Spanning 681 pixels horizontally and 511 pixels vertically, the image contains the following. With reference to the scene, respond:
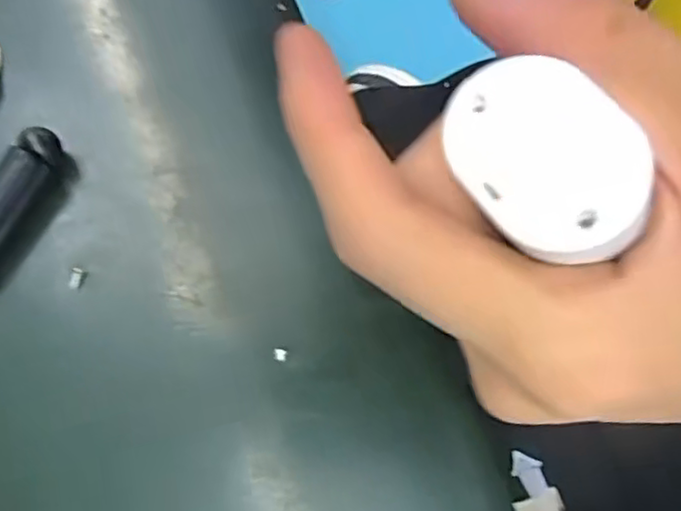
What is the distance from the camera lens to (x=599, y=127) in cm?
10.1

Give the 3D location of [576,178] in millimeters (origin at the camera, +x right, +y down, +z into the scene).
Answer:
(36, -12, 101)

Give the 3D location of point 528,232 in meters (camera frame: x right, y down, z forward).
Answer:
(0.029, -0.004, 0.102)

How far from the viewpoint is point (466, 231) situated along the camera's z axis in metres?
0.116

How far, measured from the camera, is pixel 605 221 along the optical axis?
0.098 meters

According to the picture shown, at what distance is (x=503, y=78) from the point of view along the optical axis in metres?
0.107

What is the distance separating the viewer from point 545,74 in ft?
0.344

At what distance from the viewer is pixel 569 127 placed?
10.2 centimetres

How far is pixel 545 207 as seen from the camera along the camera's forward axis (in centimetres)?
10.2

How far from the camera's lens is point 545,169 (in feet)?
0.337

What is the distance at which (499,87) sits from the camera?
0.352ft

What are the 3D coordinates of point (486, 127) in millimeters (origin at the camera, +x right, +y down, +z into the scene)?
(24, -21, 107)
